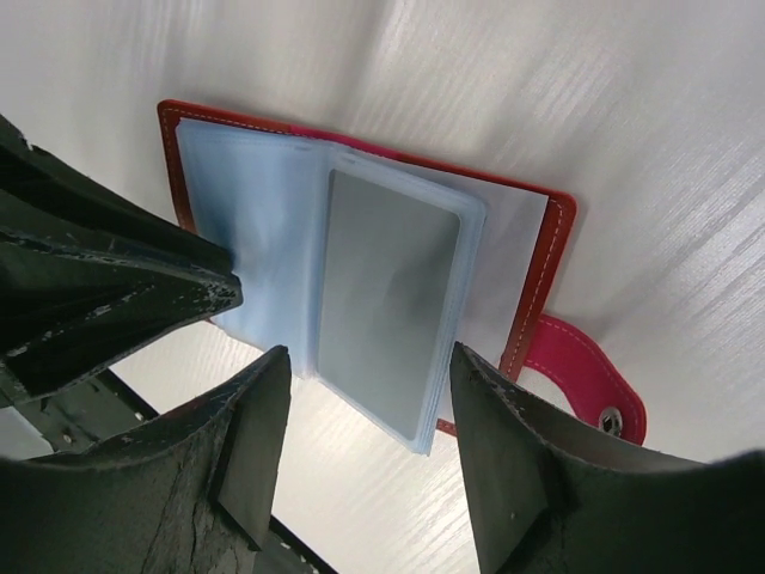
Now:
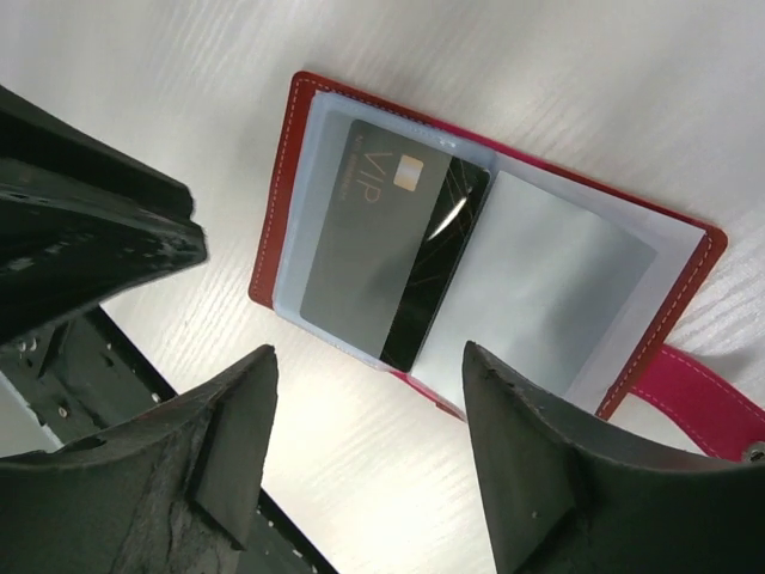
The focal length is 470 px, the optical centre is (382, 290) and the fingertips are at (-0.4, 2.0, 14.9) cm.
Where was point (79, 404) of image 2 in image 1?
[79, 430]
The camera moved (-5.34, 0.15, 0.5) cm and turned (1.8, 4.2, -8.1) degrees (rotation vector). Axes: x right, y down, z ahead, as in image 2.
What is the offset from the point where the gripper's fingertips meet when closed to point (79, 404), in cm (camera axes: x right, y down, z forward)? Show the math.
Match in image 1: (79, 430)
Lens distortion: small
With the camera's turn undone = (79, 430) rotated by (-1.8, -4.2, 8.1) degrees = (5, 405)
Parallax in x = 5 - 79 = -74 px
Pixels from centre = 5 - 382 = -377 px
Depth = (focal length · move right - pixels from centre · move ahead) / parallax = (470 · (-5.34) - (-377) · 0.5) / (-74) = (-2509.8 - (-188.5)) / (-74) = -2321.3 / (-74) = 31.4 cm
Right of the camera ≈ -20.5 cm
Down from the camera ≈ 7.7 cm
Offset = (right, down, depth) - fingertips = (-20.5, 7.7, 31.4) - (-0.4, 2.0, 14.9) = (-20.1, 5.7, 16.5) cm
Is that point where the fingertips would close? no
